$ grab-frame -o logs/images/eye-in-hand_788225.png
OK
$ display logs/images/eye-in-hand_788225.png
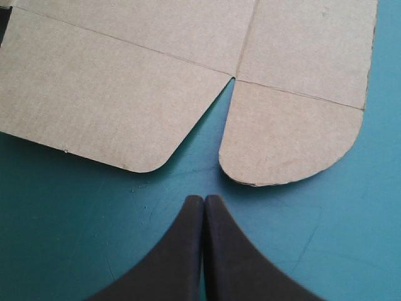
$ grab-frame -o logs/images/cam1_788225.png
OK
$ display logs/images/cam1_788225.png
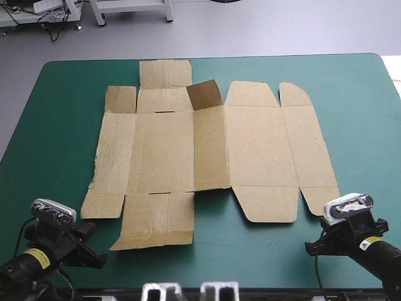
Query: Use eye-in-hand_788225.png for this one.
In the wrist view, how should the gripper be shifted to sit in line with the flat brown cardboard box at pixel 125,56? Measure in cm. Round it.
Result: Left by 6cm; up by 5cm.
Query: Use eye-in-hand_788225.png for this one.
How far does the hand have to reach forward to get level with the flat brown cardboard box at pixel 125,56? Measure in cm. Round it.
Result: ~15cm.
